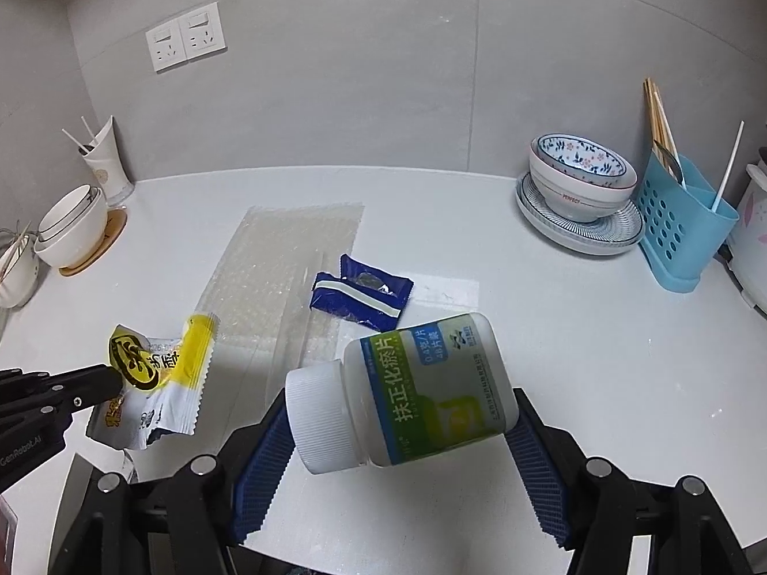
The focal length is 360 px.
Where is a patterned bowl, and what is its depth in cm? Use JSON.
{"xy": [580, 158], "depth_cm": 45.4}
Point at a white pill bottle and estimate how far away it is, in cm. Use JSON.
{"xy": [404, 394], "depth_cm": 9.6}
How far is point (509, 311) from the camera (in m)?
0.363
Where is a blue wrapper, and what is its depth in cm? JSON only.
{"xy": [366, 296], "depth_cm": 34.8}
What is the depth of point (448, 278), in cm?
39.4
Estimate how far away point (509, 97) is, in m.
0.425
